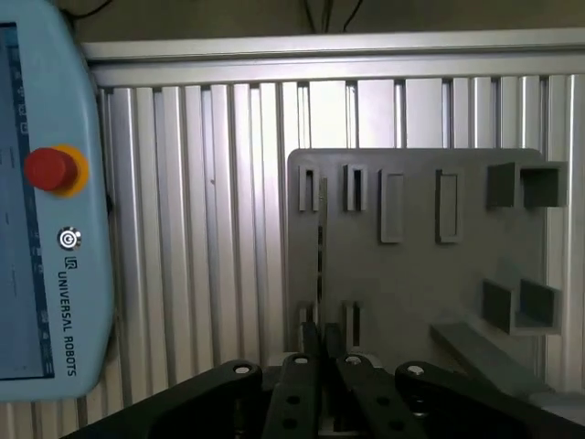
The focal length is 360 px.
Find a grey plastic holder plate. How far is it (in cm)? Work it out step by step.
Pixel: (413, 249)
Opposite edges: (288, 259), (543, 259)
Size in pixels = 543 - 288 = 255 px
True size: about 21.2 cm
Distance from the camera = focal length * true size / size in pixels = 360 * 21.2 / 255 = 29.9 cm
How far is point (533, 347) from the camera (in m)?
0.300
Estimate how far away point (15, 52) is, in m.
0.253
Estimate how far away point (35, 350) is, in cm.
27.0
